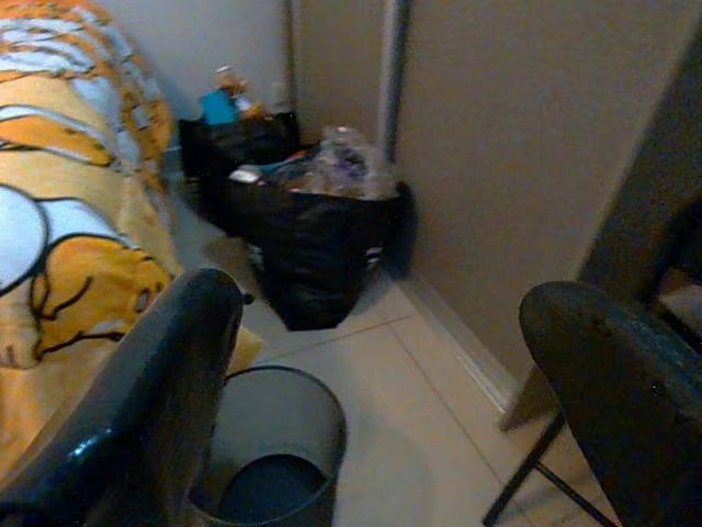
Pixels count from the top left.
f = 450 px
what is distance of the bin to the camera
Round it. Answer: about 82 cm
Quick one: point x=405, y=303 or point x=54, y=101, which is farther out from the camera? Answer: point x=405, y=303
